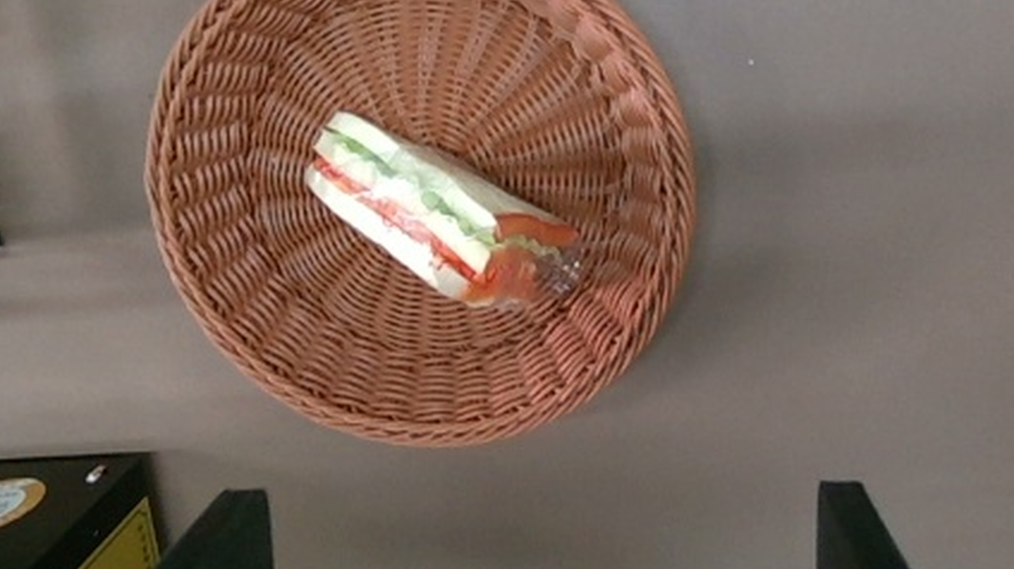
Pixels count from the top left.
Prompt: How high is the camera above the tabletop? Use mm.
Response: Roughly 536 millimeters.

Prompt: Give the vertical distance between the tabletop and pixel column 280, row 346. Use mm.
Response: Roughly 39 millimeters.

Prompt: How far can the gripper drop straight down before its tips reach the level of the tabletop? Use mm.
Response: Roughly 386 millimeters.

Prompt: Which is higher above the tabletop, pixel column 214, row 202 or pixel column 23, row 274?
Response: Pixel column 214, row 202.

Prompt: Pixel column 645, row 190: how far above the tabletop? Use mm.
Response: Roughly 35 millimeters.

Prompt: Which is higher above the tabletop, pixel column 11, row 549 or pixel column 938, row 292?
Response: Pixel column 11, row 549.

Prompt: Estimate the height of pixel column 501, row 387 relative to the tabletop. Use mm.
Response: Roughly 36 millimeters.

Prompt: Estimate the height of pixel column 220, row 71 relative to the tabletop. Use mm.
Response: Roughly 41 millimeters.

